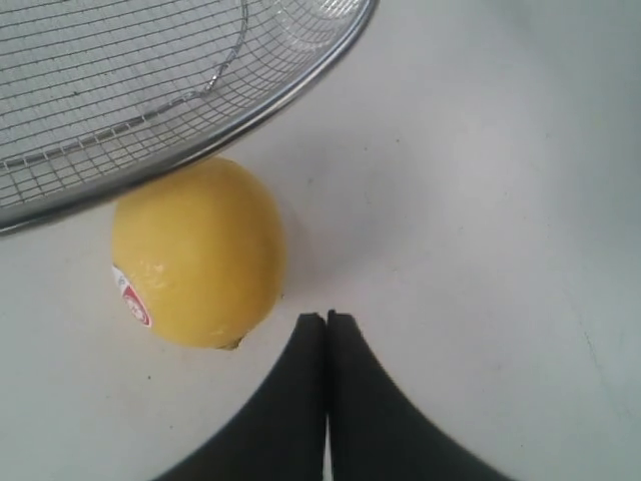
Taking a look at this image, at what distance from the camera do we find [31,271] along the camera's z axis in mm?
180

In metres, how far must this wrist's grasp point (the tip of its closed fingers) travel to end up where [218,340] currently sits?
0.052

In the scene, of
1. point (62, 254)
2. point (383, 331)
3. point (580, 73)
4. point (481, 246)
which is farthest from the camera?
point (580, 73)

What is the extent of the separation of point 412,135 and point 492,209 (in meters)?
0.058

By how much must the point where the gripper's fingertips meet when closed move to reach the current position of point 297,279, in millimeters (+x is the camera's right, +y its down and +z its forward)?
(-11, -6, 92)

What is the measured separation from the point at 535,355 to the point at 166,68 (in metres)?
0.215

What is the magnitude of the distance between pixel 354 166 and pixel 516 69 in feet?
0.462

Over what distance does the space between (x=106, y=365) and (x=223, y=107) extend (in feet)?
0.372

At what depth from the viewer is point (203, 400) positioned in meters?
0.182

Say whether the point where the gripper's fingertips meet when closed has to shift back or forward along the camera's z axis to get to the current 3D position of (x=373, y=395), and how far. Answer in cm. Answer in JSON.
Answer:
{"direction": "back", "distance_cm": 3.9}

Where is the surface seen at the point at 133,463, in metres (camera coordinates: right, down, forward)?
(-0.063, 0.083, 0.168)

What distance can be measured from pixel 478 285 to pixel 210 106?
15.1 cm

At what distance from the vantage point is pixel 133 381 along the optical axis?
0.177 meters

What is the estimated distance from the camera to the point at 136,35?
8.68 inches

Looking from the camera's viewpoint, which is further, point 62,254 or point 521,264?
point 521,264

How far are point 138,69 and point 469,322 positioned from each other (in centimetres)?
18.7

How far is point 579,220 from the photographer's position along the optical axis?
278 millimetres

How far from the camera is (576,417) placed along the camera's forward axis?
23.0 centimetres

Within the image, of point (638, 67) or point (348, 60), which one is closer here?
point (348, 60)

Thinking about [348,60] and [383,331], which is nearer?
[383,331]

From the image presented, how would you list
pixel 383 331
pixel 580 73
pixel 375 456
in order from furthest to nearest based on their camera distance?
pixel 580 73, pixel 383 331, pixel 375 456

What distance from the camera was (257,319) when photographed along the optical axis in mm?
164

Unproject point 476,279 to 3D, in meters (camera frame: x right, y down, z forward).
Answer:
(0.077, 0.030, 0.241)

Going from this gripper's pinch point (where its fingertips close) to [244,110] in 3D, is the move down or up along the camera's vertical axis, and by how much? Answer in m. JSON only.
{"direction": "up", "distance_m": 0.065}

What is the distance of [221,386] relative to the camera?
18.6 centimetres

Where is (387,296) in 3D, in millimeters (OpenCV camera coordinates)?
(31, 35, 222)

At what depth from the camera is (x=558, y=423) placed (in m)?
0.226
